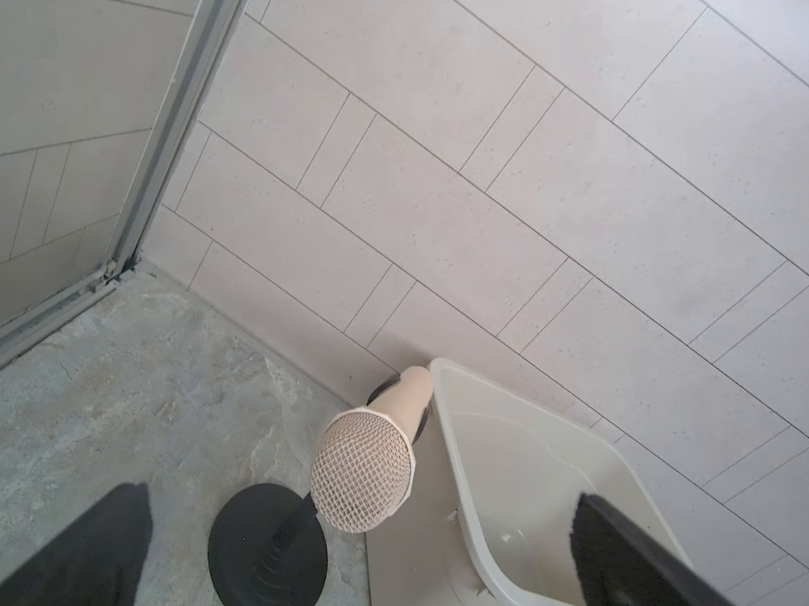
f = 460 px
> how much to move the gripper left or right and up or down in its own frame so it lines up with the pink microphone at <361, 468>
Left 0.2 cm; down 8.4 cm.
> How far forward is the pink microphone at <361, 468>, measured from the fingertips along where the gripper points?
Approx. 7.2 cm.
